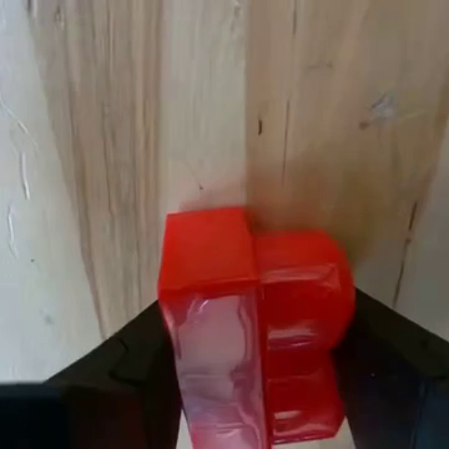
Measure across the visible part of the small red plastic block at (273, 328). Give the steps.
True size ≈ 3.5 cm
Edge pixels: (167, 328), (344, 328)
Size in the image = 344 - 167 = 177 px
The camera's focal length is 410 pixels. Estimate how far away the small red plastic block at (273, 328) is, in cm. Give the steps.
Distance from the camera = focal length * true size / size in the image = 410 * 3.5 / 177 = 8.1 cm
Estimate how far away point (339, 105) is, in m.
0.08
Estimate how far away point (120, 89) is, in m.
0.09
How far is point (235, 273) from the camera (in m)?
0.07
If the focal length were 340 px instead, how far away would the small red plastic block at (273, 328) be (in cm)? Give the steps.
Distance from the camera = focal length * true size / size in the image = 340 * 3.5 / 177 = 6.7 cm
